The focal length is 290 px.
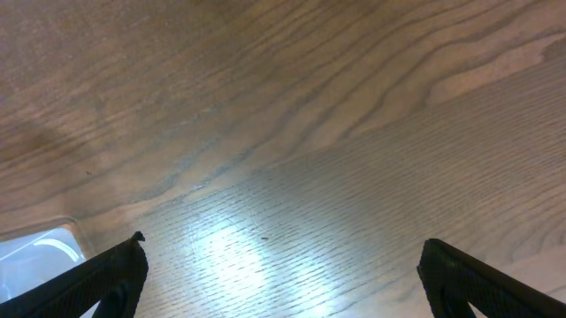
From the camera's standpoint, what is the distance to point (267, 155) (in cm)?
24.3

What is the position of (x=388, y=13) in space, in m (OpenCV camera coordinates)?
(0.084, -0.112, 0.222)

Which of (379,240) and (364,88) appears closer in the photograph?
(364,88)

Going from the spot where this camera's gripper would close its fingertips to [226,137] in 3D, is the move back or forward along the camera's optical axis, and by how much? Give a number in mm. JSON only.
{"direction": "forward", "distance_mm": 143}

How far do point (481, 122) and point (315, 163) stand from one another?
5.83 inches

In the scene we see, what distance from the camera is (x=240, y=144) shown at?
0.240 meters

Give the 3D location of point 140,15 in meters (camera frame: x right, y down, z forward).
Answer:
(-0.105, -0.107, 0.214)

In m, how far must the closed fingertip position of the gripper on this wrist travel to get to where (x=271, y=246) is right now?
0.175

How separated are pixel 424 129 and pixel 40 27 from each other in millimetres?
313

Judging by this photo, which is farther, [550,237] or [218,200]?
[550,237]

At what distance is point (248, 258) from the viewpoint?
0.265 metres

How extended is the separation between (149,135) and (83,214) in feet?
0.307

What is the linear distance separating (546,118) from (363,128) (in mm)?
161

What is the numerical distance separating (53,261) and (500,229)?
0.415 m

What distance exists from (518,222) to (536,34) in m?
0.167

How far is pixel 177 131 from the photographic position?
0.235m

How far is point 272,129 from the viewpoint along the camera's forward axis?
238 mm

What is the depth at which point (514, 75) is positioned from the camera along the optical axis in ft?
0.778

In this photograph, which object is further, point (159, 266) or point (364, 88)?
point (159, 266)

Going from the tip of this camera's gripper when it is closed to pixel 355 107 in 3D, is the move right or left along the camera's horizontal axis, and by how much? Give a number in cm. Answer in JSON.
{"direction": "right", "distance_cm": 6.2}

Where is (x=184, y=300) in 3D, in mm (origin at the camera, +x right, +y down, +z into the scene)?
(-92, 137, 272)

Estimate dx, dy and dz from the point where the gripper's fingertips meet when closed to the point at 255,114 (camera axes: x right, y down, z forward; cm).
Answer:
(-2.0, -7.0, 14.0)

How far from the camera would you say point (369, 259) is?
0.890 ft

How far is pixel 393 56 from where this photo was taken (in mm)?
229

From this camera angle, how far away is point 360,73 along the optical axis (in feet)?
0.758
